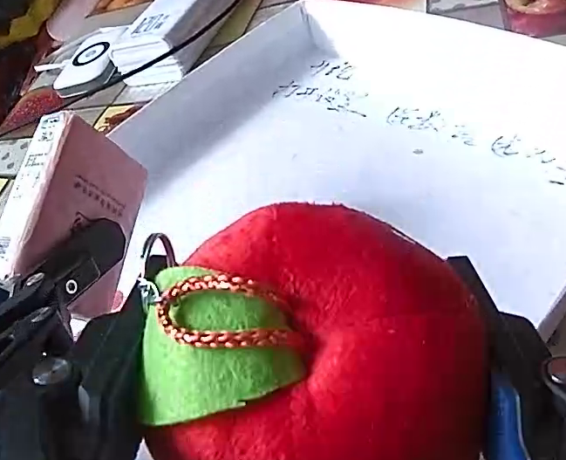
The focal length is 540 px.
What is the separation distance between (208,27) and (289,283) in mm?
358

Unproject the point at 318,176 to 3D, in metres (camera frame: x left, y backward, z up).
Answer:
(-0.019, -0.281, 0.028)

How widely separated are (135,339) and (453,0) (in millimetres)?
352

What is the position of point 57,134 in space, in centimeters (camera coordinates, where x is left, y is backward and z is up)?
(8.7, -19.2, 3.4)

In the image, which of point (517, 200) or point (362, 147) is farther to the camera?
point (362, 147)

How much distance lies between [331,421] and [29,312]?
4.62 inches

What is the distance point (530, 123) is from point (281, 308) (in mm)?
209

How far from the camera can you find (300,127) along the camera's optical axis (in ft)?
1.03

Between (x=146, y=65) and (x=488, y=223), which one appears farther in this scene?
(x=146, y=65)

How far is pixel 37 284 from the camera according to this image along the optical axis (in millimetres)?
164

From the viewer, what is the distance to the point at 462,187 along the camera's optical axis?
24.2 centimetres

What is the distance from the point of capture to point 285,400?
0.267 feet

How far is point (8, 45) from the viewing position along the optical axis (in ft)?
3.45

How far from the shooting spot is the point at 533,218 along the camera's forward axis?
0.22m

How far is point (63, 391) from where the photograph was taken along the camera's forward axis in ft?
0.27

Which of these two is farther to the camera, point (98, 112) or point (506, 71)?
point (98, 112)

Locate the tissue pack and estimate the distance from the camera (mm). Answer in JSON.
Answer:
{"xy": [71, 198], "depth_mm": 193}

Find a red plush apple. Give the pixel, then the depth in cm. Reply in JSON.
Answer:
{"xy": [334, 373], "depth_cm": 8.2}

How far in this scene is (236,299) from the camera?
90mm
